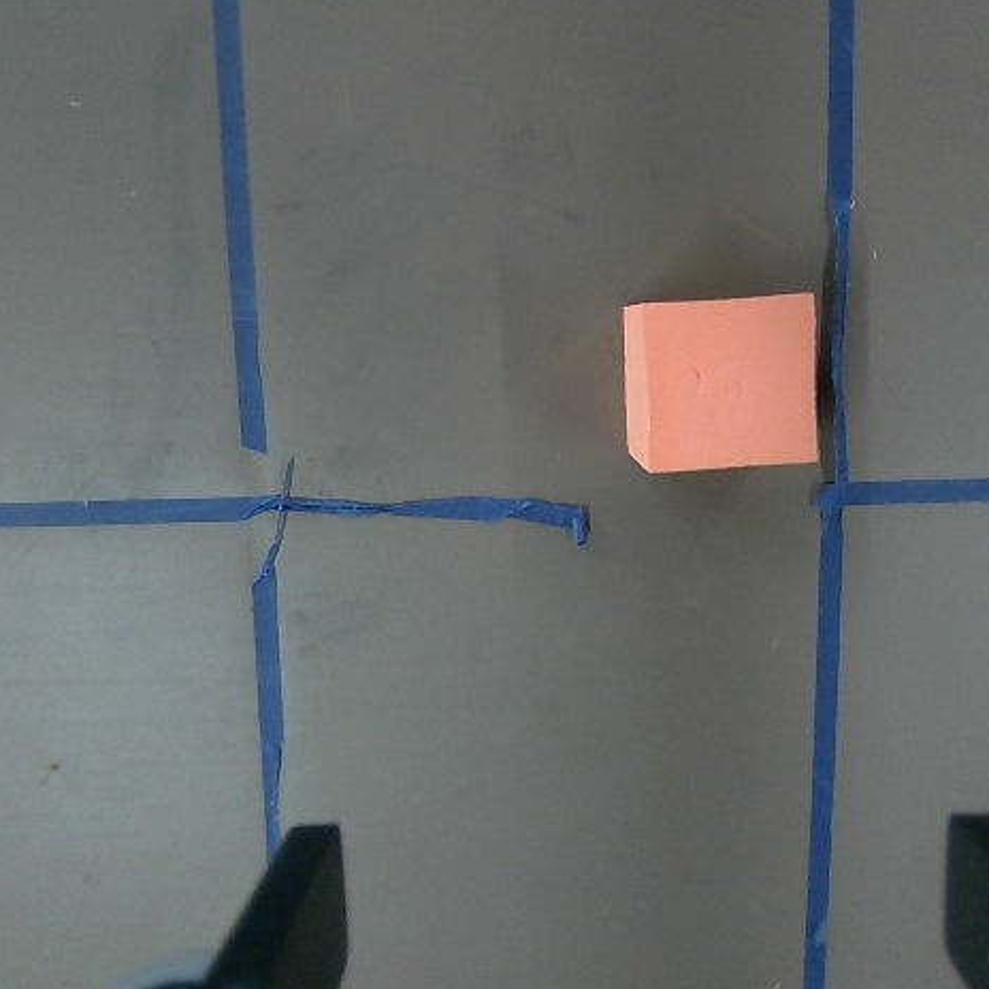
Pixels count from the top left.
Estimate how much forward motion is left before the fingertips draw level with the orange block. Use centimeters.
19.1 cm

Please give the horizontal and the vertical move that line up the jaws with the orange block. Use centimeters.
right: 4.0 cm, then up: 8.0 cm

